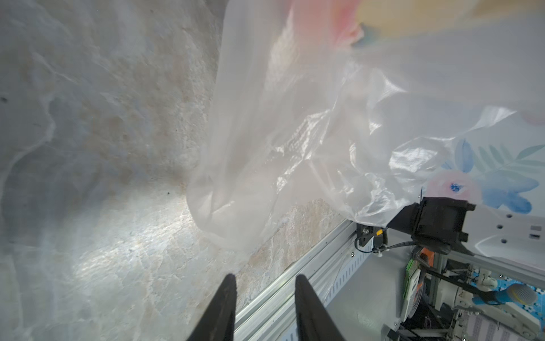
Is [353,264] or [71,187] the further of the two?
[353,264]

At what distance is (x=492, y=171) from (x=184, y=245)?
0.733 meters

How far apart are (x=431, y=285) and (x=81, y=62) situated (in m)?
1.484

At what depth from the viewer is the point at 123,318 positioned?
15.0 cm

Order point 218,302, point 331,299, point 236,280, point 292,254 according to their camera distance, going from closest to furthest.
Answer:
point 218,302
point 236,280
point 292,254
point 331,299

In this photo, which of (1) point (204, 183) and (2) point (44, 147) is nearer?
(2) point (44, 147)

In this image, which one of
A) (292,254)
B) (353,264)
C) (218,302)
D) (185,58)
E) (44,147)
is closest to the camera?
(218,302)

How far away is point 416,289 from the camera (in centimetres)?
71.7

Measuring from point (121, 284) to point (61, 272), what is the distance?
0.122 ft

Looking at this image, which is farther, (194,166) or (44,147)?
(194,166)

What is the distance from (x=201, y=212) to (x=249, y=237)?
0.064m

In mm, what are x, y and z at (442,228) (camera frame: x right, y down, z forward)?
(288, 85, 314)

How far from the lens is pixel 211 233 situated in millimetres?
186

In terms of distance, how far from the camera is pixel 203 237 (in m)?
0.181

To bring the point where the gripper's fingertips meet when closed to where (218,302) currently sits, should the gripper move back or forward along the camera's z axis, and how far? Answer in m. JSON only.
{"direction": "back", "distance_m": 0.021}

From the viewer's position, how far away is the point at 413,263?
0.645 m

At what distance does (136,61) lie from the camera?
0.132 metres

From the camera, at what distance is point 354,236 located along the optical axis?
1.213 feet

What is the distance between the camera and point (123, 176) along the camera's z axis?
13.7 centimetres

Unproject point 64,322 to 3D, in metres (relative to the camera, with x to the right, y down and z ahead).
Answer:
(-0.139, 0.095, 0.129)

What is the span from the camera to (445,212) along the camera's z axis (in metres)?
0.319

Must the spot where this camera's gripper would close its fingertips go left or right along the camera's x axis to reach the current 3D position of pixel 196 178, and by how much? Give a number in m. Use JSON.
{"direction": "left", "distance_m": 0.064}

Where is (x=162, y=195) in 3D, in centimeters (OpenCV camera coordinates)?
(-8.5, 1.6, 15.4)

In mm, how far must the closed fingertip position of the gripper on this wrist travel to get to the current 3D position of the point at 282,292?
200

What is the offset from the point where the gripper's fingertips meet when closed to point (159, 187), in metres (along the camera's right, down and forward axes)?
(-0.087, -0.040, 0.057)

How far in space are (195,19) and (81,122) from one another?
10.8 centimetres

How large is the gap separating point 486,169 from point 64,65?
79.4cm
